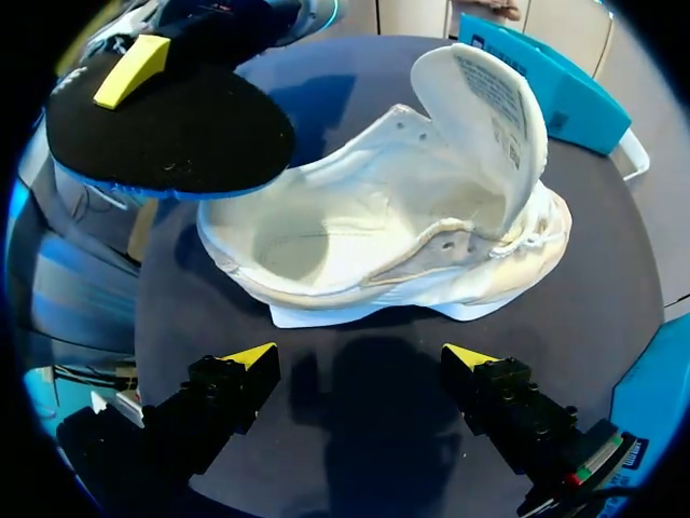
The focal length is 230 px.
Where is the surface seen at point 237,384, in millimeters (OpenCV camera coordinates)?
(-41, 40, 60)

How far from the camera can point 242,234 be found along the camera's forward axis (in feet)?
0.344

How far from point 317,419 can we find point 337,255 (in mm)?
137

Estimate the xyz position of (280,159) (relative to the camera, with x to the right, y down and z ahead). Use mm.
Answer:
(-32, -43, 80)

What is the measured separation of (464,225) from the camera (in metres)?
0.077

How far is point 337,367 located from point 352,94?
0.378 meters

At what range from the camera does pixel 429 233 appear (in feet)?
0.248

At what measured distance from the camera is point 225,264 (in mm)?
97

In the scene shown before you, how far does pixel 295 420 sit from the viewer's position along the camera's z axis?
156 mm

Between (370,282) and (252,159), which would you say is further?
(370,282)

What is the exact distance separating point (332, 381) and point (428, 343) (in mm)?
83

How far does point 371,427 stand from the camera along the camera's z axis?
0.494ft

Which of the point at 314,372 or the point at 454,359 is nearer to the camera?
the point at 454,359

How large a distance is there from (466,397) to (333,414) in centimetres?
12.2

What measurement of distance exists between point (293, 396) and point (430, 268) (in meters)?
0.156

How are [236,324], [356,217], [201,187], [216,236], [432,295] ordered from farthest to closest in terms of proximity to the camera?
[236,324]
[356,217]
[432,295]
[216,236]
[201,187]

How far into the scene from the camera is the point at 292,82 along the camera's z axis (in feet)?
1.091

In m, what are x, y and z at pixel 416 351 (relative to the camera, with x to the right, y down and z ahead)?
(0.045, 0.069, 0.169)

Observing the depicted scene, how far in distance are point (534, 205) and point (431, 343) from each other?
5.02 inches

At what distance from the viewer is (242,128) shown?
2.65 inches

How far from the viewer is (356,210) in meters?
0.156

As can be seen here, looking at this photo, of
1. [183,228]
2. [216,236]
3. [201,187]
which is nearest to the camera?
[201,187]
